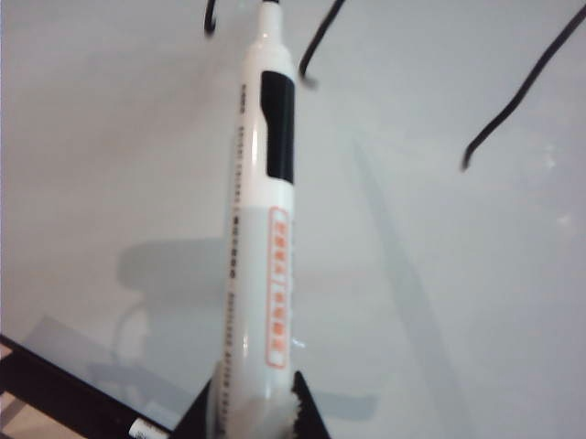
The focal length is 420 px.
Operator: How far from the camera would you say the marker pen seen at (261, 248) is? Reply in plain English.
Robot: The marker pen seen at (261, 248) is at a depth of 3.7 inches.
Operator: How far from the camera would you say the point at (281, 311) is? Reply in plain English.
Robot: The point at (281, 311) is at a depth of 3.6 inches.
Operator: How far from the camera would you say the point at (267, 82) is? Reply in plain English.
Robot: The point at (267, 82) is at a depth of 4.2 inches.
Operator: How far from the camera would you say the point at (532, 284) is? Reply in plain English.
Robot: The point at (532, 284) is at a depth of 12.6 inches.
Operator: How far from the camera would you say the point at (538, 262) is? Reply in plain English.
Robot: The point at (538, 262) is at a depth of 12.7 inches.
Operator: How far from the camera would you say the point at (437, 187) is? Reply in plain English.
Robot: The point at (437, 187) is at a depth of 13.3 inches.
